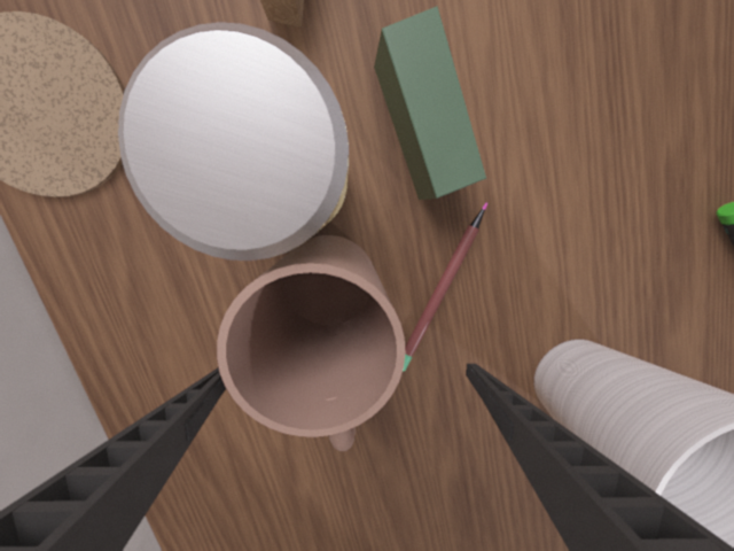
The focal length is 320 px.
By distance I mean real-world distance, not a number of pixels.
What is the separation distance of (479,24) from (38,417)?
0.746m

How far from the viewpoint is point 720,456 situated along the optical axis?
18.5cm

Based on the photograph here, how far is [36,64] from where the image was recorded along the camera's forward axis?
182mm

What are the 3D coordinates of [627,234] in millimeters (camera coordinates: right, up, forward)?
(190, 30, 232)

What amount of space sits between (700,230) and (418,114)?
0.236 meters

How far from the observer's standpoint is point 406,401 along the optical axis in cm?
24.8

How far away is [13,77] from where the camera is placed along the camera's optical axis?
0.600 feet

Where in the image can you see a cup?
[648, 425]

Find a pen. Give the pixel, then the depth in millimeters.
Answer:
(443, 286), 222 millimeters

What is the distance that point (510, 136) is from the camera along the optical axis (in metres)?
0.212

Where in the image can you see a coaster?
[55,108]

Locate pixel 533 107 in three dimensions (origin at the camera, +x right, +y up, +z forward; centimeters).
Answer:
(11.0, 11.1, 20.9)

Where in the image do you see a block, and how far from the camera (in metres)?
(428,106), 0.163 metres

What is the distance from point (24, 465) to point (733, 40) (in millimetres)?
884

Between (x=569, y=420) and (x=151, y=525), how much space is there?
0.326m

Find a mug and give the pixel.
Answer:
(313,342)

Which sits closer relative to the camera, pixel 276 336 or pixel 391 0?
pixel 276 336

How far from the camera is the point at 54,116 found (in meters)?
0.188

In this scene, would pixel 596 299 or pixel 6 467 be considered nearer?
pixel 596 299

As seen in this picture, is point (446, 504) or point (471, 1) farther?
point (446, 504)

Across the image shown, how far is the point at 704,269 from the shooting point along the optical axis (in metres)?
0.242

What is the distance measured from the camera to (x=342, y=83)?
19.9cm

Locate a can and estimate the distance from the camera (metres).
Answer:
(234, 141), 0.090 metres
